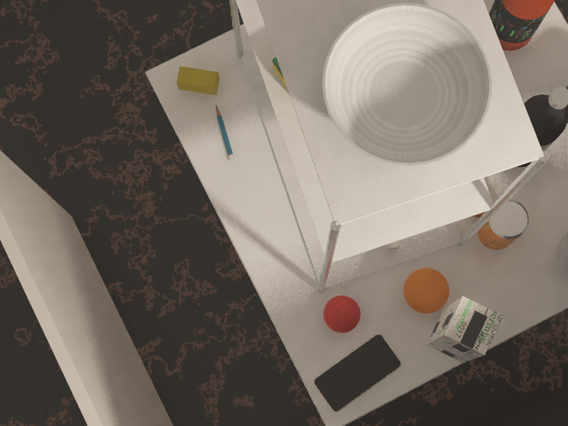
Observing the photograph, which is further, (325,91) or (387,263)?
(387,263)

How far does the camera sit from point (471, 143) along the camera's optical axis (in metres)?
1.278

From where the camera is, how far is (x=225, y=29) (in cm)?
274.1

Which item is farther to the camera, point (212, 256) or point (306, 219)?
point (212, 256)

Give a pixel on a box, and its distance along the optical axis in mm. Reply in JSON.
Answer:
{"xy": [464, 330], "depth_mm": 1651}

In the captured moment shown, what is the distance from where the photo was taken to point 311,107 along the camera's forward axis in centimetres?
128.7

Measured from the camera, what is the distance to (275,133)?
193.1cm

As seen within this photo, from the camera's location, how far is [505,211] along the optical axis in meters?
1.784

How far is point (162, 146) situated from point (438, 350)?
1.074 m

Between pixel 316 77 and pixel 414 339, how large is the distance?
0.710 meters

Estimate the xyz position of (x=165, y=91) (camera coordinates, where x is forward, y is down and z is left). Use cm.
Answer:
(195.3, -21.6, 21.1)

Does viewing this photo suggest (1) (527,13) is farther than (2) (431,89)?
Yes

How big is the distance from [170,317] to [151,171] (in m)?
0.361

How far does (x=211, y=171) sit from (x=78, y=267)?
503 mm

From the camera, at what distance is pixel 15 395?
8.454 feet

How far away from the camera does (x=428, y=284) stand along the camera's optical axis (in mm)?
1814

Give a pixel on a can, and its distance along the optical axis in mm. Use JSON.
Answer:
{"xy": [505, 226], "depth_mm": 1780}

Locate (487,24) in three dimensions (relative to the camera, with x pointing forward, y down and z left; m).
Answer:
(1.305, -0.225, -0.242)

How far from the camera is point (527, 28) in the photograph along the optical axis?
185.0 cm
